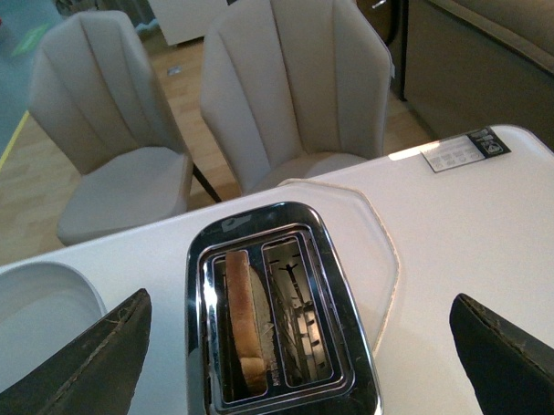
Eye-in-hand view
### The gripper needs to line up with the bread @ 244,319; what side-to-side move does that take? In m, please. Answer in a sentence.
In the left-right direction, the bread @ 244,319 is displaced from the claw by 0.030 m to the left.

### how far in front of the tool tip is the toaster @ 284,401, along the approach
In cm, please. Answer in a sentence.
Depth-wise, along the approach, the toaster @ 284,401 lies in front of the fingers by 9.5 cm.

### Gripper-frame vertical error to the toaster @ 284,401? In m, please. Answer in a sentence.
For the arm to point straight at the toaster @ 284,401, its up/down shift in the tool frame is 0.187 m down.

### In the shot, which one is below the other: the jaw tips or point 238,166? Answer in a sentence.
In the shot, the jaw tips are below point 238,166.

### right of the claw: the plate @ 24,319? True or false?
False.

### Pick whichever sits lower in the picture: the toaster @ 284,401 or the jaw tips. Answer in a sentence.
The toaster @ 284,401 is lower in the picture.

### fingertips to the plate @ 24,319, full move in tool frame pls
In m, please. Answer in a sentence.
The fingertips will meet the plate @ 24,319 after a gripper-frame move of 0.224 m to the left, 0.161 m down and 0.154 m forward.

